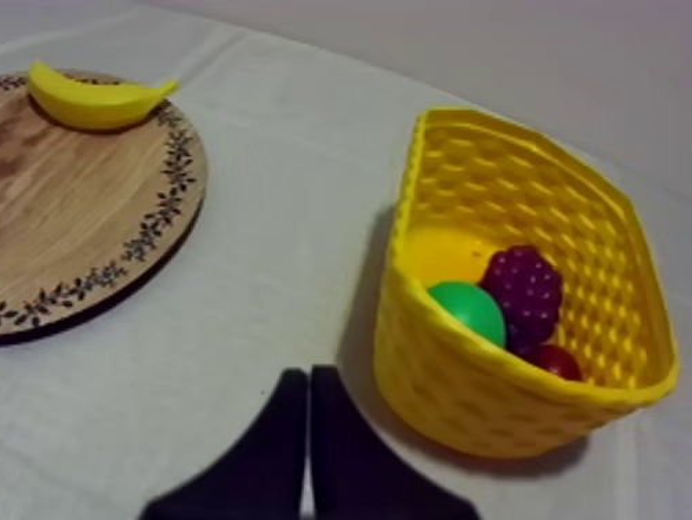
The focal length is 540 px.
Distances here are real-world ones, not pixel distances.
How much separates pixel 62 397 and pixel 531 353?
10.95 inches

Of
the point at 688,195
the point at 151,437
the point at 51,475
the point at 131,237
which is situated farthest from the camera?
the point at 688,195

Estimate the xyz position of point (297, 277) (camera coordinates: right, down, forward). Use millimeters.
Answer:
(-32, 11, 356)

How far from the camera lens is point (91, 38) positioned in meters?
0.51

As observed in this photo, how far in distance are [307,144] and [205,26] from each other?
0.817 feet

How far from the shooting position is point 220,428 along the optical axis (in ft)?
0.88

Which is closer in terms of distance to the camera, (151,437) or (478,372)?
(478,372)

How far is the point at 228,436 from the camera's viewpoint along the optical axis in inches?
10.53

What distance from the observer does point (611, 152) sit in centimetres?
60.8

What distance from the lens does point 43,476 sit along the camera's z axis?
0.22m

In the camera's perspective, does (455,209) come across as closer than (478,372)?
No

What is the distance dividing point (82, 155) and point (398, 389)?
29.6 cm

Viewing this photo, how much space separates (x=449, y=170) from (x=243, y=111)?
0.20 meters

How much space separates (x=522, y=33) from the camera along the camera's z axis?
554 mm

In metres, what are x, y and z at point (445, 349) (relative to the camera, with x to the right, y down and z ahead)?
(0.043, 0.038, 0.228)

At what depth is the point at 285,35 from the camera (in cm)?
60.2

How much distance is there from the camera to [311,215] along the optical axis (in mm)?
401

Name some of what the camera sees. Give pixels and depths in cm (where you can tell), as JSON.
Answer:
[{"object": "small red fruit", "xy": [557, 363]}, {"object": "green fruit", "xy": [467, 311]}, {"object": "basket", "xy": [474, 396], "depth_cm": 23.8}, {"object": "banana", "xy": [97, 101], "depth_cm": 38.1}]
